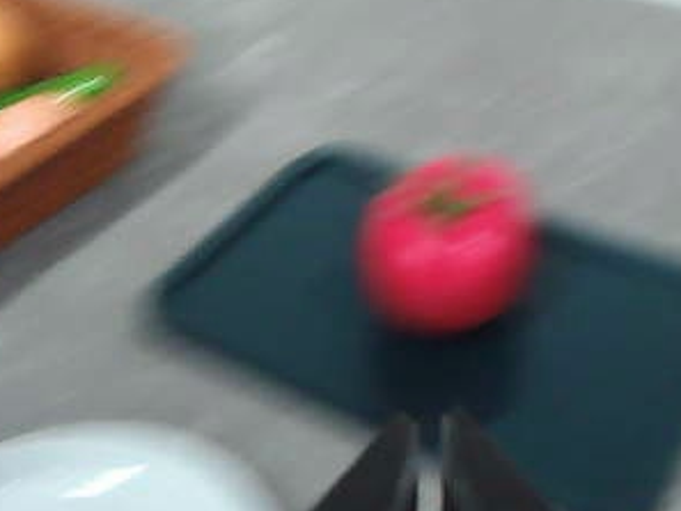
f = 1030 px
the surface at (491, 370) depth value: 47 centimetres
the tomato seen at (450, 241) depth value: 45 centimetres
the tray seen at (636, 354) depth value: 47 centimetres
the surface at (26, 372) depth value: 50 centimetres
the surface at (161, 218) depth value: 58 centimetres
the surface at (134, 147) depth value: 61 centimetres
